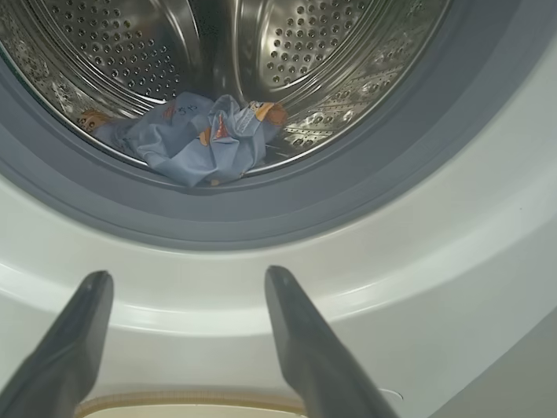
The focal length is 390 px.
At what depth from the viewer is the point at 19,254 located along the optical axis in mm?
238

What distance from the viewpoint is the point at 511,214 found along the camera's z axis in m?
0.280

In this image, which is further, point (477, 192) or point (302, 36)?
point (302, 36)

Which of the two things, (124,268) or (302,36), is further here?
(302,36)

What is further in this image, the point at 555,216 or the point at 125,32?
the point at 125,32

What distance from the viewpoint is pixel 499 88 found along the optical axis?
22.3cm

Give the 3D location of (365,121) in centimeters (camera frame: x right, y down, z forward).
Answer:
(6.0, -6.2, 29.2)

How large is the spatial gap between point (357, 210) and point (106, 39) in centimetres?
40.9

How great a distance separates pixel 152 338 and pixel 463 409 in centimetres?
45.2

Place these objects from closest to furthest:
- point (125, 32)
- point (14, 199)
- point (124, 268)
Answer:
point (14, 199), point (124, 268), point (125, 32)

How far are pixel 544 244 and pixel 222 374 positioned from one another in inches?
10.61

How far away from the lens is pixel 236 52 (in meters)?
0.486

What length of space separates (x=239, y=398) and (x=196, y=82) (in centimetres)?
39.3

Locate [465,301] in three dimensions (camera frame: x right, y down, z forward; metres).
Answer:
(0.142, 0.072, 0.332)

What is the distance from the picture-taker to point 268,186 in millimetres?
283

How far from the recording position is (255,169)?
1.006 feet

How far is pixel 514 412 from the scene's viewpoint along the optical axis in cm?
57.0

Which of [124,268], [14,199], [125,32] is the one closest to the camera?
[14,199]

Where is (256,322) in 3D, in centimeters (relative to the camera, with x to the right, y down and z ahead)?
(-1.8, 9.3, 31.7)

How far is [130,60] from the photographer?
1.635ft

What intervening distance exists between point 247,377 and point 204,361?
2.03 inches

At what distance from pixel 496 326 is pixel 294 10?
40.0 cm

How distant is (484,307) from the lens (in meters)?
0.343
